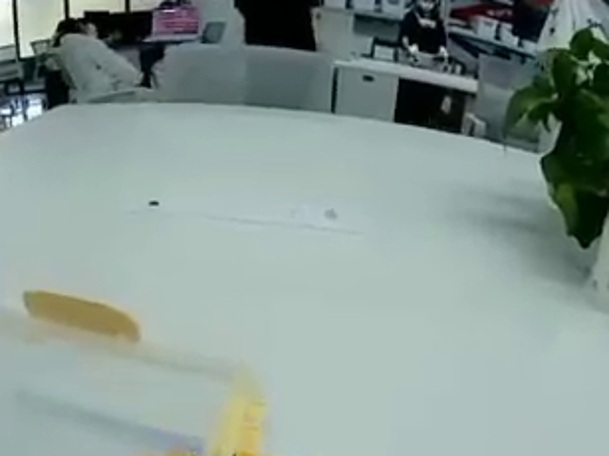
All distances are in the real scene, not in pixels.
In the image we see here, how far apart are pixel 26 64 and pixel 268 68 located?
13.880ft

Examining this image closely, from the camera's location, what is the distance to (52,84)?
3.020m

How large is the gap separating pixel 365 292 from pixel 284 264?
0.265 ft

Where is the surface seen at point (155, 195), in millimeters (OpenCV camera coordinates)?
(-185, -42, 497)

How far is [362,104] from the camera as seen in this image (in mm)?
2625

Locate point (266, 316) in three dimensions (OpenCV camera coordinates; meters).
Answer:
(-0.029, 0.069, 0.321)

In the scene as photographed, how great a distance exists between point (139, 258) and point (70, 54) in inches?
76.80

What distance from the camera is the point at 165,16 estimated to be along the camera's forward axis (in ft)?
8.229

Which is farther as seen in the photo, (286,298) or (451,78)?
(451,78)

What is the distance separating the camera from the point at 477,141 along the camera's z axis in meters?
1.016

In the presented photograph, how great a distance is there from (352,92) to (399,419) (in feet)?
8.438

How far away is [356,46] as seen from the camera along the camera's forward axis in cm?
431.3

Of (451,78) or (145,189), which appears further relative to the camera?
(451,78)

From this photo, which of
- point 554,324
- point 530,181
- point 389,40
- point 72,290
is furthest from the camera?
point 389,40

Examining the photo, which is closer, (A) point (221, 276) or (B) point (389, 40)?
(A) point (221, 276)

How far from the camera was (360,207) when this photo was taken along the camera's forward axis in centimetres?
53.1

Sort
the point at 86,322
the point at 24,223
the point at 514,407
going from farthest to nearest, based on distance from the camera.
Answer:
the point at 24,223
the point at 514,407
the point at 86,322

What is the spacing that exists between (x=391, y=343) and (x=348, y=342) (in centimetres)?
3.6

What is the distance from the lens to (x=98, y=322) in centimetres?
15.2

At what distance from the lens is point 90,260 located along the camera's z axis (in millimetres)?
352

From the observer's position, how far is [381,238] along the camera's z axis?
1.510ft

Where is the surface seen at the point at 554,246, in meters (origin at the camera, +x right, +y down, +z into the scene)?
(0.359, 0.020, 0.514)

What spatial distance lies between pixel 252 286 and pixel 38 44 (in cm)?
484.6
